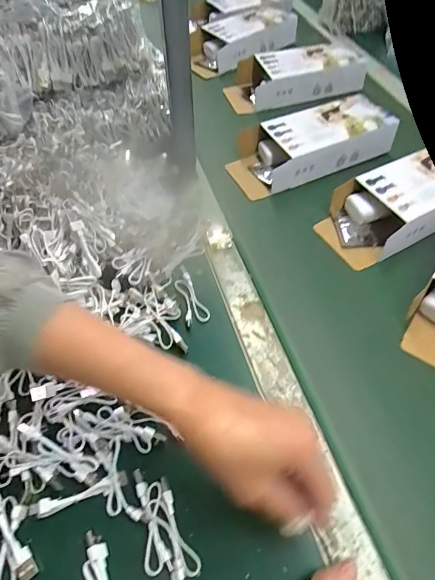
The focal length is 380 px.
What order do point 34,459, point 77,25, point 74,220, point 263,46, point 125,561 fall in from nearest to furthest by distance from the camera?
point 125,561
point 34,459
point 74,220
point 77,25
point 263,46

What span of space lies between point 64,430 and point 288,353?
0.238m

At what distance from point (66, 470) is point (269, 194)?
43.7 cm

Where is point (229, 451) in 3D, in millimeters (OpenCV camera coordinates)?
(8, 103, 246)

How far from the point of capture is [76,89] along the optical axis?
1.796 feet

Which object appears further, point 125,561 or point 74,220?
point 74,220

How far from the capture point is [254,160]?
2.037 feet

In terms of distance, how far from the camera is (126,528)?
0.324 m

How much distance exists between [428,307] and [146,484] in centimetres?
34.5

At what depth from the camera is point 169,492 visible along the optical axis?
328 mm

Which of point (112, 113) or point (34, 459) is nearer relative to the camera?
point (34, 459)

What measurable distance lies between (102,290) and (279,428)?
27.4cm

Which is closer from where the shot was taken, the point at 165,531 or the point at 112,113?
the point at 165,531

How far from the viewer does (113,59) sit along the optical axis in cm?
54.8

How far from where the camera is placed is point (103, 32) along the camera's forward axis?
511mm

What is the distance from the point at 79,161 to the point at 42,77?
0.131 meters

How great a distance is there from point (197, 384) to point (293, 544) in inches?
6.70

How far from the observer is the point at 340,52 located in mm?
714

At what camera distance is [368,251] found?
1.643 ft

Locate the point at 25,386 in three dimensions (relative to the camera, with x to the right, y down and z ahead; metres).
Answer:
(-0.198, 0.100, 0.396)

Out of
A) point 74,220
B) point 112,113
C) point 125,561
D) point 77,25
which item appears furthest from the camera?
point 112,113

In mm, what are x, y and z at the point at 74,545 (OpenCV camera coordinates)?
(-119, 212, 318)

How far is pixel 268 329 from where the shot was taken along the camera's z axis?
1.440ft
